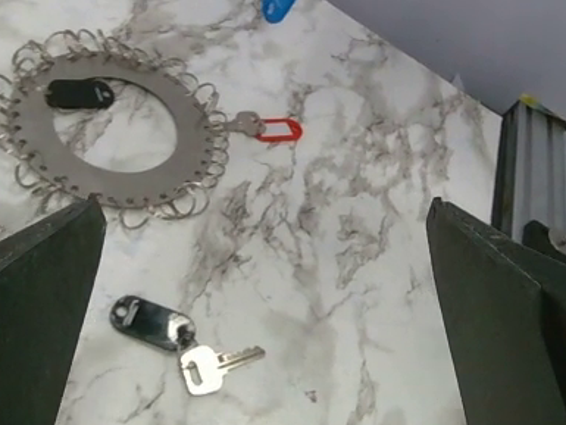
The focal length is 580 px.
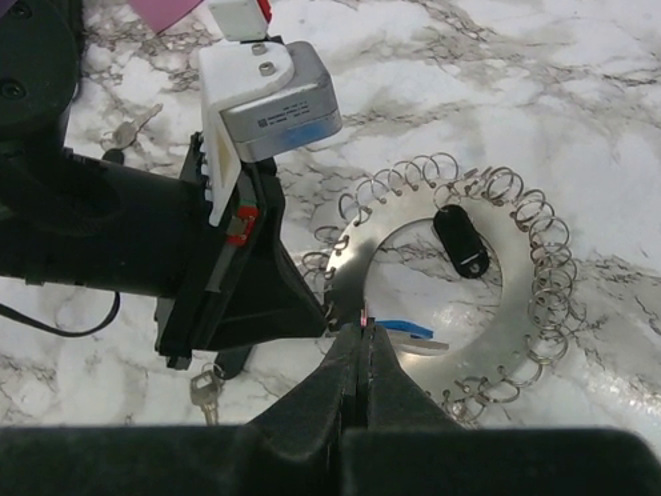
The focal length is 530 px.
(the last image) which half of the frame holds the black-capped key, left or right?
right
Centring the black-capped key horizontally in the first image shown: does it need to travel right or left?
right
